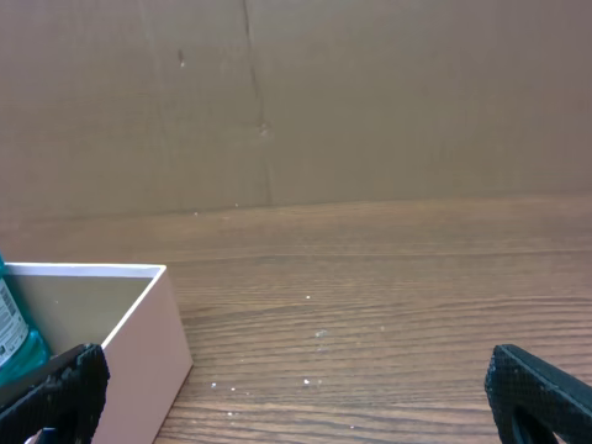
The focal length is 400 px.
Prompt: Can you tell me whether the spot at 528,237 or the spot at 110,237 is closer to the camera? Use a full sentence.
Response: Out of the spot at 528,237 and the spot at 110,237, closest to the camera is the spot at 528,237.

Prompt: Which one is deeper in the image, the spot at 540,391 or the spot at 385,95? Use a full sentence.
Response: Between the spot at 540,391 and the spot at 385,95, the one that lies farther from the camera is the spot at 385,95.

Prompt: Estimate, in the real 3D scene, the distance from the spot at 110,237 to the spot at 540,391. [inches] Use a full sentence.
Response: From the spot at 110,237 to the spot at 540,391 it is 24.4 in.

Prompt: Depth reading at the spot at 121,375? [inches] Use a full sentence.
Response: The distance between the camera and the spot at 121,375 comes out to 9.7 in.

Prompt: Find the distance between the spot at 470,206 and the camera. [inches] Use a full sentence.
Response: The distance between the camera and the spot at 470,206 comes out to 22.6 in.

Prompt: Can you tell how far the spot at 359,350 is from the camera? [inches] Use a full sentence.
Response: Measured from the camera, the spot at 359,350 is 13.7 in away.

Prompt: I'm wondering how far the spot at 528,237 is from the spot at 359,350. [inches] Use a full sentence.
Response: In the real scene, the spot at 359,350 and the spot at 528,237 are separated by 11.0 in, point to point.

